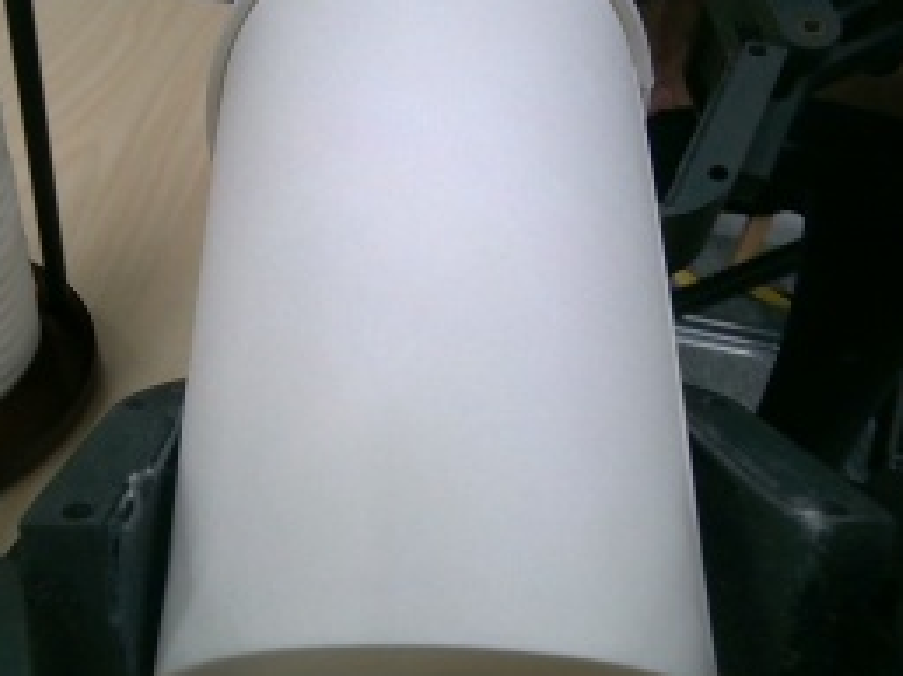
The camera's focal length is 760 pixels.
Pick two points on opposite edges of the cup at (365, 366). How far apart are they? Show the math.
True span ≈ 4.8 cm
Endpoints: (190, 366), (677, 366)
Span in the image = 677 − 190 = 487 px
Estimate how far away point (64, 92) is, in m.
0.362
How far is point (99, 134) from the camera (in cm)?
34.1
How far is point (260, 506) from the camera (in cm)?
6.3
